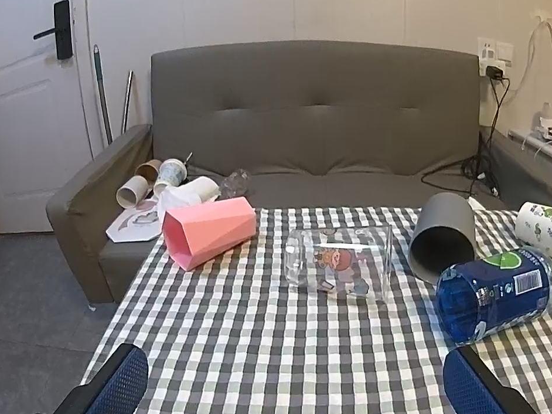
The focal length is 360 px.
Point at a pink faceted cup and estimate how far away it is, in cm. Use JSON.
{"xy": [209, 231], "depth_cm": 37.4}
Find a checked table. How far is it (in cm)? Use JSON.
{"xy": [297, 401], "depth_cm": 24.3}
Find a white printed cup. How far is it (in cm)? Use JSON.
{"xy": [549, 226], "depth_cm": 36.7}
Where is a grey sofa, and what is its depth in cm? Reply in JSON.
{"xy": [314, 120], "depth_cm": 113.4}
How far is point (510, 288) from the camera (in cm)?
25.5
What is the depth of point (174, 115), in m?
1.13
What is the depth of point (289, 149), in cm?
116.7
